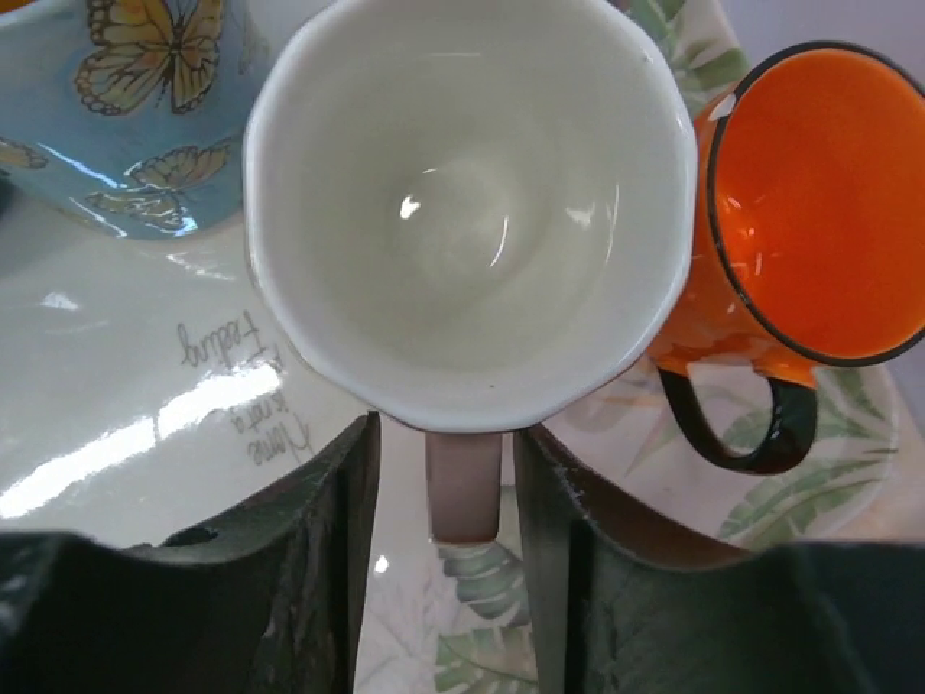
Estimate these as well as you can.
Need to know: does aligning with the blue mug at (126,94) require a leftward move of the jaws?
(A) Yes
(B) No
(A) Yes
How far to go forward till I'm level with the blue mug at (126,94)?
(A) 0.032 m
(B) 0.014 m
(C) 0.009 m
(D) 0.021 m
(A) 0.032 m
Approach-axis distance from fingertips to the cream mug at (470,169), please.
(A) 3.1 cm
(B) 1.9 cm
(A) 3.1 cm
